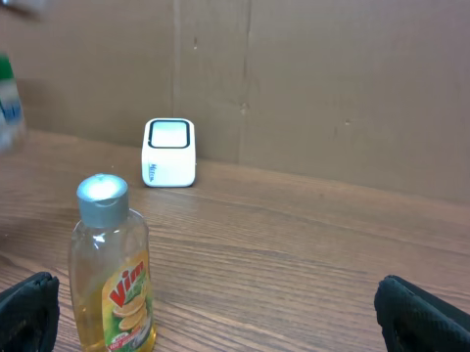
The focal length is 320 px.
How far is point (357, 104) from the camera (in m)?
0.549
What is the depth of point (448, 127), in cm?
52.1
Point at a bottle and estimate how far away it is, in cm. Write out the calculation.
Location: (109, 264)
Endpoints: (68, 266), (148, 260)
Size in the image = sqrt((148 - 68)**2 + (266 - 260)**2) = 80 px
Actual size ~ 5.4 cm
Distance = focal length * actual size / size in the image = 320 * 5.4 / 80 = 21.6 cm
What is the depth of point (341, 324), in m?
0.311
